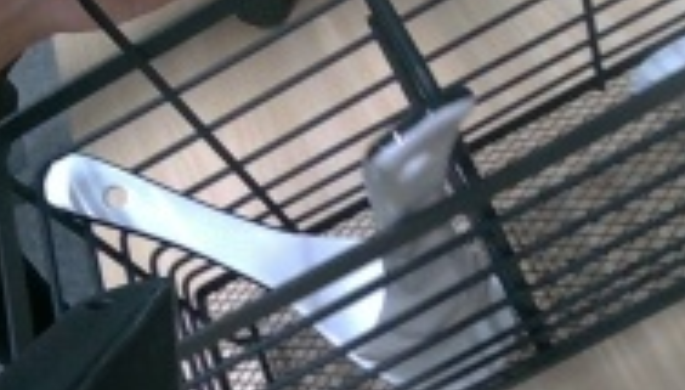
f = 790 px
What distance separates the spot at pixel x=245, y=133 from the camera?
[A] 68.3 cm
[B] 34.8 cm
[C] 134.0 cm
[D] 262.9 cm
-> [B]
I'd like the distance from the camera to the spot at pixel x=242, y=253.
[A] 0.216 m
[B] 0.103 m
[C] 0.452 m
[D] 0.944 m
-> [A]
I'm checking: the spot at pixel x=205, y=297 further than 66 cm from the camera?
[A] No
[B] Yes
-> [A]
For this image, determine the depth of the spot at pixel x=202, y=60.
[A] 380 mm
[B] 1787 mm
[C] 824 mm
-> [A]
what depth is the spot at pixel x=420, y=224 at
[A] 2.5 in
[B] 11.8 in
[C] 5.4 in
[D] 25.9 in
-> [C]
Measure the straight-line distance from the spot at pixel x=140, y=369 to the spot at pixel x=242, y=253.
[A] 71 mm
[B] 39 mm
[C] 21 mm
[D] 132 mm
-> [D]
